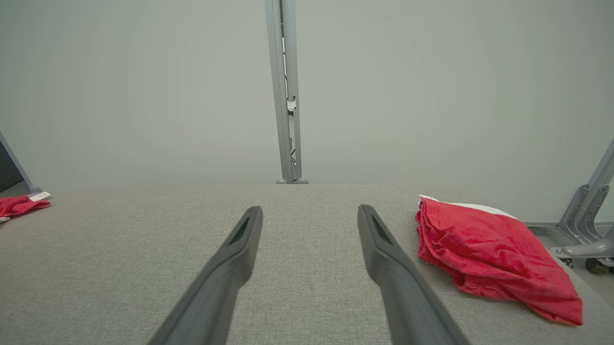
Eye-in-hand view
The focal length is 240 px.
[request] How far is it from point 260,42 over to point 286,61 in cm? A rough figure will do. Write numbers in words.
[reply] eight centimetres
[request] How far is it from point 330,316 over to point 218,156 in cm? A rough figure will do. Write numbers in words.
[reply] sixty-seven centimetres
[request] How far is it from point 460,238 over to point 334,246 in cm? A rough figure will do. Write numbers in words.
[reply] fourteen centimetres
